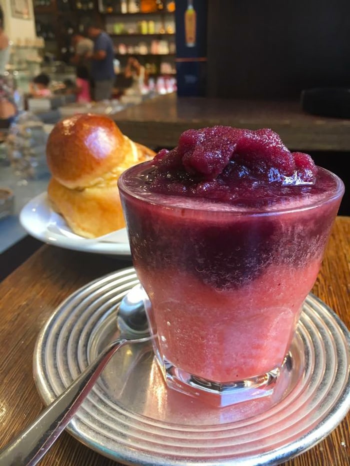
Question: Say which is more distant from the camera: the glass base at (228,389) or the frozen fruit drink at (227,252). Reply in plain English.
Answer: Of the two, the glass base at (228,389) and the frozen fruit drink at (227,252), the farther is the glass base.

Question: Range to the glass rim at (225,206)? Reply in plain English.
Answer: The range from the camera to the glass rim at (225,206) is 224mm.

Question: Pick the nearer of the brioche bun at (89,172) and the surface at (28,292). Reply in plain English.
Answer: The nearer to the camera, of the brioche bun at (89,172) and the surface at (28,292), is the surface at (28,292).

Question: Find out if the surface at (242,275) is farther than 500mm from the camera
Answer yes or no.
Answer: No.

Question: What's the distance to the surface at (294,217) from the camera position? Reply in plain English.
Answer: The surface at (294,217) appears at a camera distance of 226mm.

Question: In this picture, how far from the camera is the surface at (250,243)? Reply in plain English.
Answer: The camera is separated from the surface at (250,243) by 227mm.

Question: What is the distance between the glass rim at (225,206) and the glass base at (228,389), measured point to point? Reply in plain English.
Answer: Measured in 3D, the distance from the glass rim at (225,206) to the glass base at (228,389) is 86mm.

